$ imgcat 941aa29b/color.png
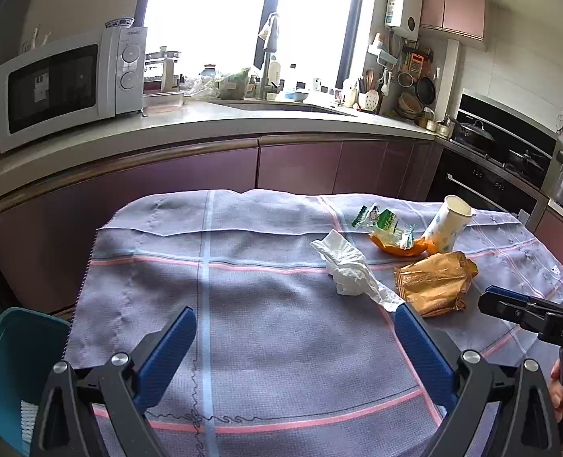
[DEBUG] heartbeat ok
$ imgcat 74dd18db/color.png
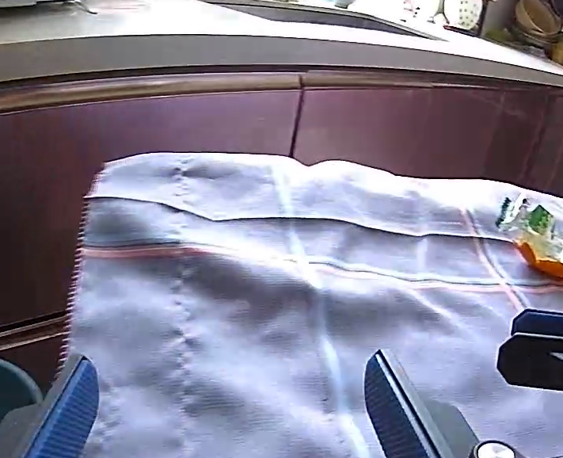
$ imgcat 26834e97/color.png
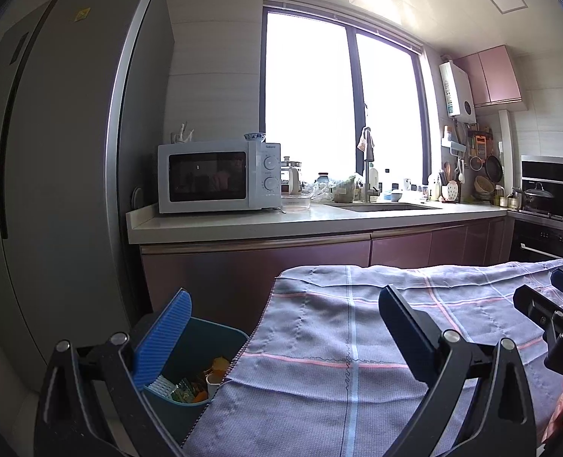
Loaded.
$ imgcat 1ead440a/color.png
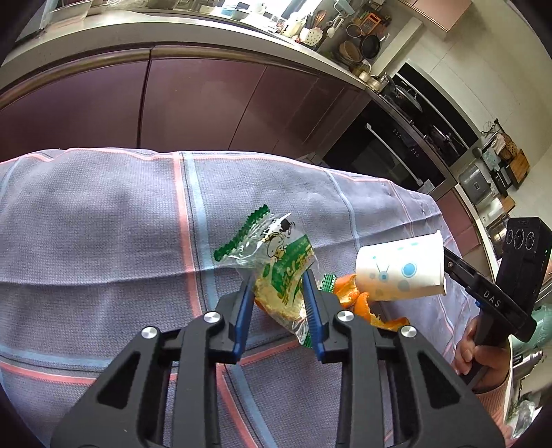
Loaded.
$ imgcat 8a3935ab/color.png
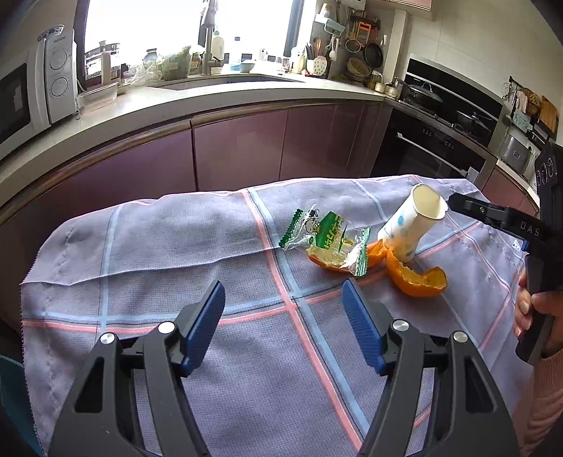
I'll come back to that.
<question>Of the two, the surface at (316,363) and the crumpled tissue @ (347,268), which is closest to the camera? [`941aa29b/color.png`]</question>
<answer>The surface at (316,363).</answer>
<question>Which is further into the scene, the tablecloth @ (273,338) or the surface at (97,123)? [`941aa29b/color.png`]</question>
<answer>The surface at (97,123).</answer>
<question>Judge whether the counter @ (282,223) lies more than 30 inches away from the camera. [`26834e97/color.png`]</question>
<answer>No.</answer>
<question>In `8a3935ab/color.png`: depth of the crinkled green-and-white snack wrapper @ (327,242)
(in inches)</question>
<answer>Roughly 7.6 inches.</answer>
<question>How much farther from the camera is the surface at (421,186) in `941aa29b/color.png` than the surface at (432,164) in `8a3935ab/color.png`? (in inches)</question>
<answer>10.7 inches.</answer>
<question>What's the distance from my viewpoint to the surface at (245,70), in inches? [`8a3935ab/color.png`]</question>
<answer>Roughly 36.4 inches.</answer>
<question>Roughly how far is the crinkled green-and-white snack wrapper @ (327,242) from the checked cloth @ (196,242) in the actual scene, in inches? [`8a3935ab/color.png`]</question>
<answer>Roughly 4.8 inches.</answer>
